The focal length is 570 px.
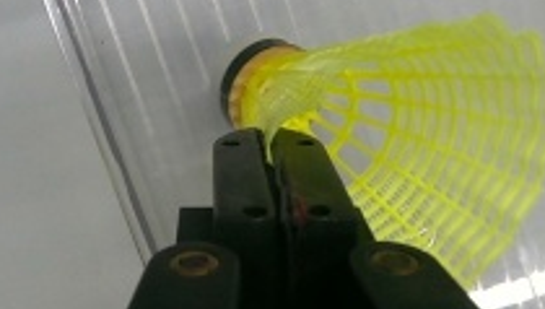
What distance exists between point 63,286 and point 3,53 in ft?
0.227

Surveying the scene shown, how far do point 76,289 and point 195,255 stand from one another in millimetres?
94

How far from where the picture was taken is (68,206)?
16.0 cm

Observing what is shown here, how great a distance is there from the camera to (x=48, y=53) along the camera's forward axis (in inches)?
6.35

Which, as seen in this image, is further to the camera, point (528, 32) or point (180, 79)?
point (528, 32)

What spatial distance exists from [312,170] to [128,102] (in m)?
0.080

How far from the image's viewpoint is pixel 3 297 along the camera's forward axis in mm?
154

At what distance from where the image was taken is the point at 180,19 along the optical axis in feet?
0.556

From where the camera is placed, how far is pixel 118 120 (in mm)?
164

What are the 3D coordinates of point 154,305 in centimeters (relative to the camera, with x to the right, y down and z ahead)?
(-1.5, 1.9, 6.8)

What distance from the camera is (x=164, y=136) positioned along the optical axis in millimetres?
166

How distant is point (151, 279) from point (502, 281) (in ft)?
0.482

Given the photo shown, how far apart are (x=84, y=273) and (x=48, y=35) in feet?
0.229

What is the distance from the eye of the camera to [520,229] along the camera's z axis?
187 millimetres

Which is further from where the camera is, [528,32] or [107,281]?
[528,32]

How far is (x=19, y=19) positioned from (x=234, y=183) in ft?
0.328

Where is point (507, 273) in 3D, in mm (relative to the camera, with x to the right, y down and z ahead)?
(77, 39, 187)

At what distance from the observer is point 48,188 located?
0.159 m

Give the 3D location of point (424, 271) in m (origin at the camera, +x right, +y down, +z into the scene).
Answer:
(0.021, 0.017, 0.080)

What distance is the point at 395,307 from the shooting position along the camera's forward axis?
0.070 m
